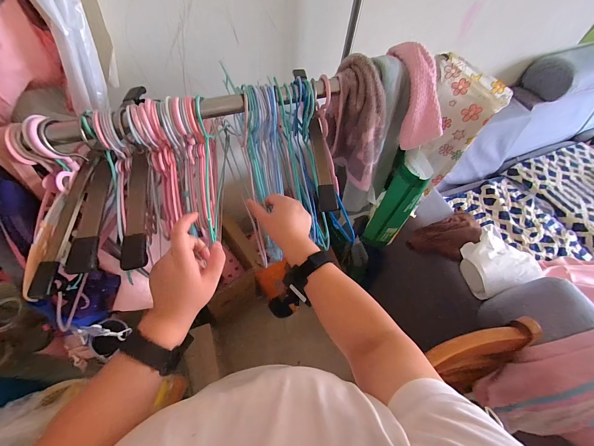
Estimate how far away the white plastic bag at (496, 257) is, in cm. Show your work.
Opposite edges: (467, 284), (534, 257)
Actual size ≈ 21.4 cm
Size in the image = √((534 − 467)² + (284 − 257)²) = 72 px
Focal length ≈ 260 px
Distance = focal length × actual size / size in the image = 260 × 21.4 / 72 = 77.3 cm
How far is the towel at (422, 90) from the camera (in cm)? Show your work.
Opposite edges: (409, 41), (422, 145)
Actual size ≈ 20.1 cm
Size in the image = √((422 − 409)² + (145 − 41)²) = 105 px
Distance = focal length × actual size / size in the image = 260 × 20.1 / 105 = 49.8 cm
